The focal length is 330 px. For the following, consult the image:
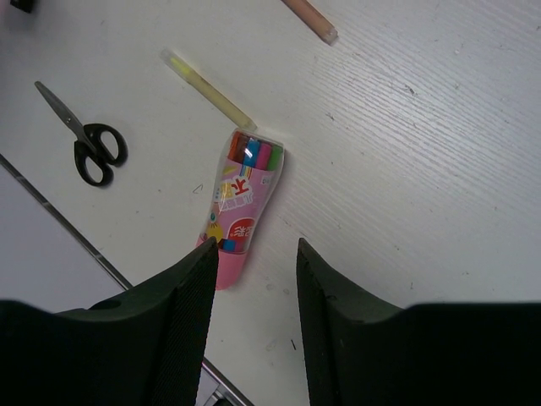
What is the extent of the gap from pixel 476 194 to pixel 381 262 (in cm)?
8.3

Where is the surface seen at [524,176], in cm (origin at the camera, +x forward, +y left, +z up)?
(22.3, -17.3, 2.2)

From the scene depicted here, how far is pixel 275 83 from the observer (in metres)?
0.280

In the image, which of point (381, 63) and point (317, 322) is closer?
point (317, 322)

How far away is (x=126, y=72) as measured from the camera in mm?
333

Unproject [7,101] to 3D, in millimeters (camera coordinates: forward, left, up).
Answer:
(396, 319, 129)

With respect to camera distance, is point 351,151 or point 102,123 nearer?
point 351,151

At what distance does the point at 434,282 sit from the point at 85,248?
0.346 metres

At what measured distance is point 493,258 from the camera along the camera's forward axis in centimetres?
23.1

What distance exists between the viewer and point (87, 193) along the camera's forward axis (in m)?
0.358

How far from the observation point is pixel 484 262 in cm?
23.3

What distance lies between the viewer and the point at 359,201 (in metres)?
0.261

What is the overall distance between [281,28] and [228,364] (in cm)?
30.3

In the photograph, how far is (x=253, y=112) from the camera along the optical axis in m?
0.288

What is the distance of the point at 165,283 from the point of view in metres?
0.093

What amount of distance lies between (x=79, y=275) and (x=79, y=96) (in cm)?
19.7

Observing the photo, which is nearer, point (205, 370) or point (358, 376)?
point (358, 376)
